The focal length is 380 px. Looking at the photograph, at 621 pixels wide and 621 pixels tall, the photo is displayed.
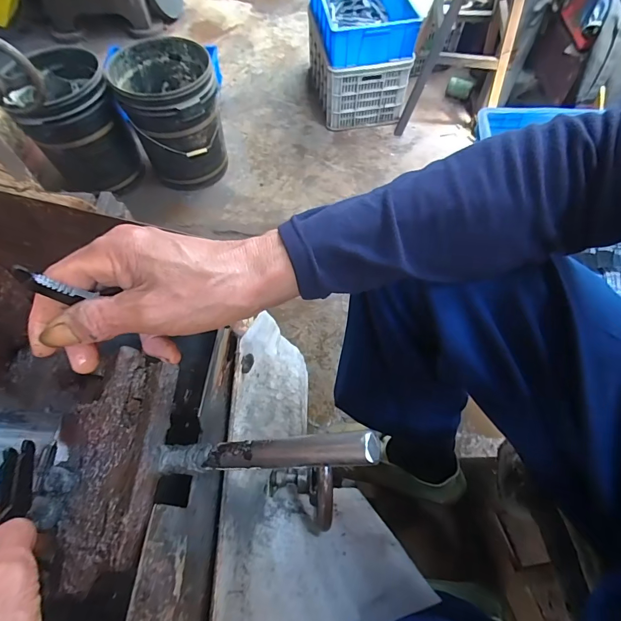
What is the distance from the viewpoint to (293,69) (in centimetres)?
211.0

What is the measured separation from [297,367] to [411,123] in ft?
5.44

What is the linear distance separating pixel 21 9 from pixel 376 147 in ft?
6.55

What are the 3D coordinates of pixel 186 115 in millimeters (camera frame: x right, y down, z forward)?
(-434, -680, 1325)

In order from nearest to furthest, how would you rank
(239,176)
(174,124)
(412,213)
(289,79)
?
(412,213) < (174,124) < (239,176) < (289,79)

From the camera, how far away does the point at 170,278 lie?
20.5 centimetres

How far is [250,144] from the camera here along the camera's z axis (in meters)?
1.82

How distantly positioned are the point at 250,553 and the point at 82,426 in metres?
0.22

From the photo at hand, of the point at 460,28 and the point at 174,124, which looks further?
the point at 460,28

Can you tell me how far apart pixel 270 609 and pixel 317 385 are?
828 mm

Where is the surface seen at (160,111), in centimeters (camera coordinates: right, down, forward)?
(-50.5, -67.1, 128.2)

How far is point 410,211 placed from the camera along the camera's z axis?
0.779ft

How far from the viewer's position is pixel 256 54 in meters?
2.17

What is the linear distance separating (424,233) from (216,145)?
1487 mm

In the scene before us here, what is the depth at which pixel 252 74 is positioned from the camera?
81.63 inches

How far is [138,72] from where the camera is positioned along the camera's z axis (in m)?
1.44

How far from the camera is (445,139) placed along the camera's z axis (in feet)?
5.83

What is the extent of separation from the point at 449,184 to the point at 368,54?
5.322ft

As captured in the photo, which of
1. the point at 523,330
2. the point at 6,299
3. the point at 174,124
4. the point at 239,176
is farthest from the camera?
the point at 239,176

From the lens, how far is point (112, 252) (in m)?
0.20

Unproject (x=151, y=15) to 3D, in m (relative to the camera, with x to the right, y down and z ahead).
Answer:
(-0.942, -1.742, 2.241)

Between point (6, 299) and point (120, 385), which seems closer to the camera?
point (120, 385)

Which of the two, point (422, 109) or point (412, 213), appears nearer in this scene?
point (412, 213)
